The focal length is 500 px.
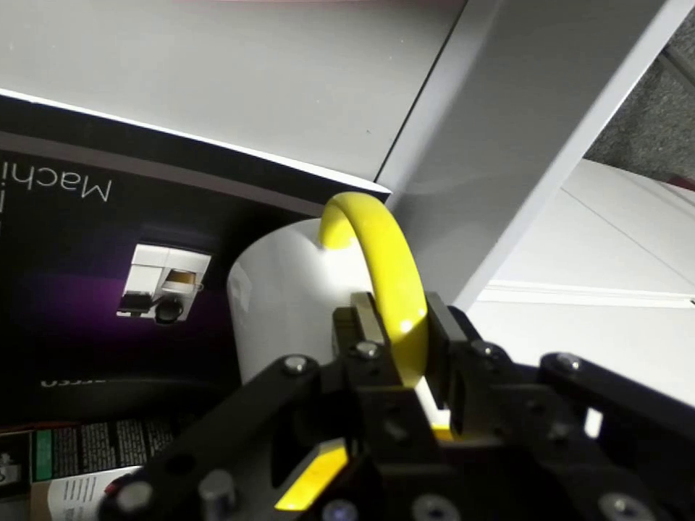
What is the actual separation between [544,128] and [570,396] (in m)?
0.117

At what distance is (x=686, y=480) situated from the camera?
102 millimetres

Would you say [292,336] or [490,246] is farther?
[490,246]

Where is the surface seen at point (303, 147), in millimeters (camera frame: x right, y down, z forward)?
(-20, -51, 222)

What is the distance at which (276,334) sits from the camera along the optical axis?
18.6 centimetres

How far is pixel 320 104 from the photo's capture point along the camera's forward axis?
213mm

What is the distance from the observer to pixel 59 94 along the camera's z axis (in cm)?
16.4

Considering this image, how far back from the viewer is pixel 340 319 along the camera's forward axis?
0.487 feet

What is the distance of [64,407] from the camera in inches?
10.19

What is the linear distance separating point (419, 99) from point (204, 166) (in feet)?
0.340

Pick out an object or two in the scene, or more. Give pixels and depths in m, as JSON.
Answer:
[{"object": "yellow handle", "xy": [392, 268], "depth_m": 0.157}, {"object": "white mug", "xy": [279, 297], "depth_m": 0.191}]

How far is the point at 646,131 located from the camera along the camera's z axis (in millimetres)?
1546

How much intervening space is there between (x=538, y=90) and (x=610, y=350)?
324mm

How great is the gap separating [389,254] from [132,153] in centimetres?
10.7

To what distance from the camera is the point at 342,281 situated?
18.7cm

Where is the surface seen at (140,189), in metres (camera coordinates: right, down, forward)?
(-0.085, -0.029, 0.196)

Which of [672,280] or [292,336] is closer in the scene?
[292,336]

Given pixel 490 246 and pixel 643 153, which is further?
pixel 643 153
